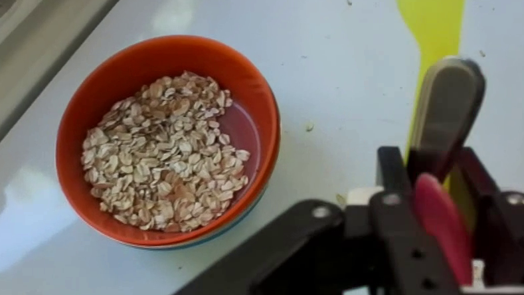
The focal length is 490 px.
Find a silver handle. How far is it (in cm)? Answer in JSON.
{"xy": [452, 91], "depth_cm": 14.9}
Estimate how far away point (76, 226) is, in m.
0.312
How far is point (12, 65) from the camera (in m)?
0.339
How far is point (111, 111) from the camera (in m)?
0.299
